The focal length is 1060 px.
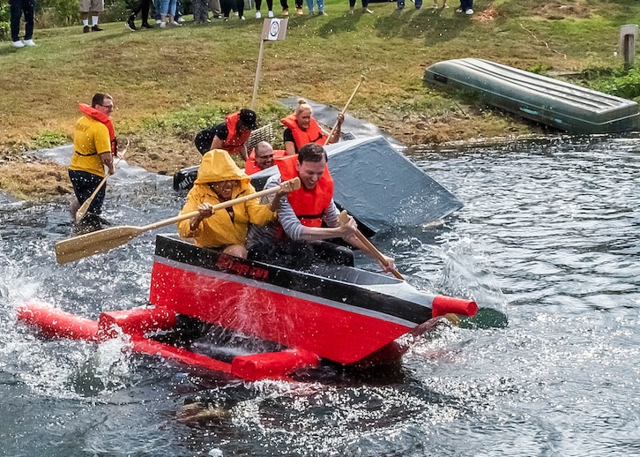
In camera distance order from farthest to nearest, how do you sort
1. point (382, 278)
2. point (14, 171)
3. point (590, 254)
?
1. point (14, 171)
2. point (590, 254)
3. point (382, 278)

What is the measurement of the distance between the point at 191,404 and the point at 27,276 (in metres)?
3.90

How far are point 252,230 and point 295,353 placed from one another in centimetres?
127

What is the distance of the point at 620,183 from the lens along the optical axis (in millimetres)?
14127

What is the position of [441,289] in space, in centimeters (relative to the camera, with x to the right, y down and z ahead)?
(106, 54, 932)

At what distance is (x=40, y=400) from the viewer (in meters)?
7.76

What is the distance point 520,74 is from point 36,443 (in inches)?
570

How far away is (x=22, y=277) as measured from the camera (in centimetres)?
1077

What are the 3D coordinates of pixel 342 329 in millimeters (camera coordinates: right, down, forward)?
(168, 762, 8008)

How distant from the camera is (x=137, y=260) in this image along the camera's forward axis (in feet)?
38.2

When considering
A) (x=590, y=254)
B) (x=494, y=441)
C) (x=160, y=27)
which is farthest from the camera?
(x=160, y=27)

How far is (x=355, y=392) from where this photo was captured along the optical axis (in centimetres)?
779

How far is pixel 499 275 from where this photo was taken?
10402mm

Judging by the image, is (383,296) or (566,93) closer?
(383,296)

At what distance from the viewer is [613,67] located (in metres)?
20.2

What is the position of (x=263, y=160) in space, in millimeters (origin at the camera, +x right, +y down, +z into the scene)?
(-556, -667, 10311)

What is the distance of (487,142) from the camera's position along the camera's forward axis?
58.1 feet

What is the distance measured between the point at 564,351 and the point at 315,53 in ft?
43.1

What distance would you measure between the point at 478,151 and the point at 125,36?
8.15m

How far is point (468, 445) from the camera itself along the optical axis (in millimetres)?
6769

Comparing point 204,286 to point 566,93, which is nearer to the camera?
point 204,286

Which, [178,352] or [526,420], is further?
[178,352]

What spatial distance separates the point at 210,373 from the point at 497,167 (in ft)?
27.7
